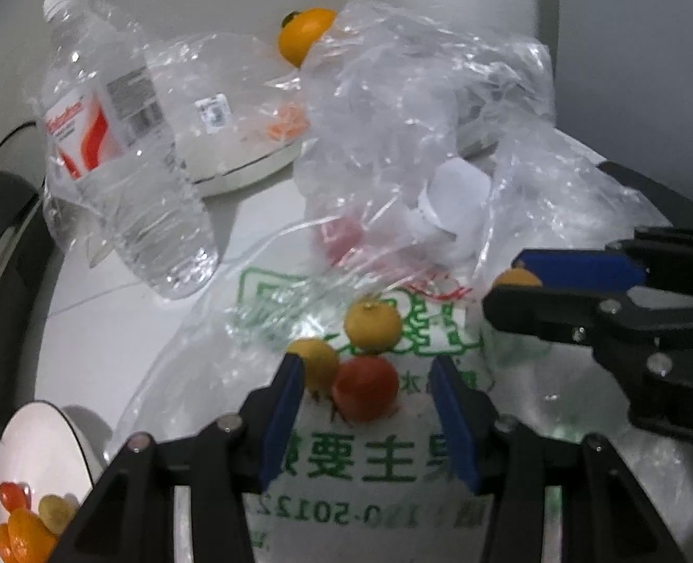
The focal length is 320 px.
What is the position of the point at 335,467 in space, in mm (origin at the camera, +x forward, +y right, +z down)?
(122, -6, 81)

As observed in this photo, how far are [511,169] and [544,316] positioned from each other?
3.62 inches

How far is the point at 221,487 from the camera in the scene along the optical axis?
0.054 metres

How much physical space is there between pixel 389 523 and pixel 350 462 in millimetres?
33

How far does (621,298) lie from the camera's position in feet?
0.227

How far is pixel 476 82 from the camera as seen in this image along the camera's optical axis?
12.1 cm

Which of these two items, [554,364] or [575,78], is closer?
[554,364]

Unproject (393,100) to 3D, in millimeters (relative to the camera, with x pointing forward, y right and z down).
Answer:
(137, 22, -88)

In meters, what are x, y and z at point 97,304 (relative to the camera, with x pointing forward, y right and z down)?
(0.221, -0.223, 0.020)

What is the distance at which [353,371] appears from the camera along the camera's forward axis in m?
0.126

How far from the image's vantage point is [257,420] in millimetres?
80

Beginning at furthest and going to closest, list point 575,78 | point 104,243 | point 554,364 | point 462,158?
point 575,78 → point 104,243 → point 462,158 → point 554,364

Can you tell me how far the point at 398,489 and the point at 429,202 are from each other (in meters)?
0.128

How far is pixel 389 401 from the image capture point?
0.406ft

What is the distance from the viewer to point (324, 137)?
15.2cm

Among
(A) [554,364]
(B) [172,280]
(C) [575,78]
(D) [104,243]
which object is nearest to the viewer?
(A) [554,364]

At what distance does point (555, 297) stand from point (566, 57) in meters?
0.497

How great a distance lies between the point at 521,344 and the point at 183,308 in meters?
0.208

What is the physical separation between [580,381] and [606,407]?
0.83 inches

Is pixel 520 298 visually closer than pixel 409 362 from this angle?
Yes

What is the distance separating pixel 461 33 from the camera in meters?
0.115

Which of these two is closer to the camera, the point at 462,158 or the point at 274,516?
the point at 274,516

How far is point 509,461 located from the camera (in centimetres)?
6.0
